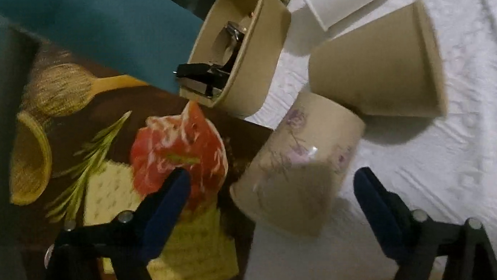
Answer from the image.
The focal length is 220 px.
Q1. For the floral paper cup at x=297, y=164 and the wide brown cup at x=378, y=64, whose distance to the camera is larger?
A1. It's the floral paper cup.

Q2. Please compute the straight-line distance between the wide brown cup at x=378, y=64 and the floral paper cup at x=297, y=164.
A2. Approximately 0.074 m.

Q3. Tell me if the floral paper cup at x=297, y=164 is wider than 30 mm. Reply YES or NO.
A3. YES.

